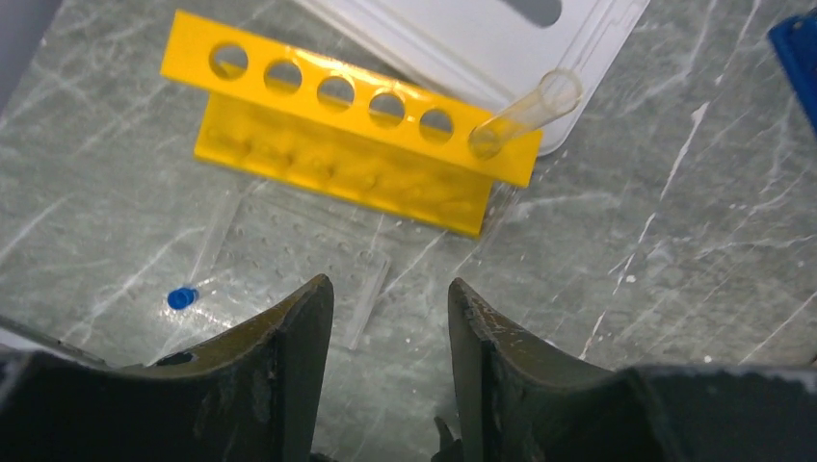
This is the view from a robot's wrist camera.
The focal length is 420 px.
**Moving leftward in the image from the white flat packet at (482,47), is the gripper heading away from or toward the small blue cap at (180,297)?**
Toward.

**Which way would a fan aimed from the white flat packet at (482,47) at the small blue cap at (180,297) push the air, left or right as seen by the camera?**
Left.

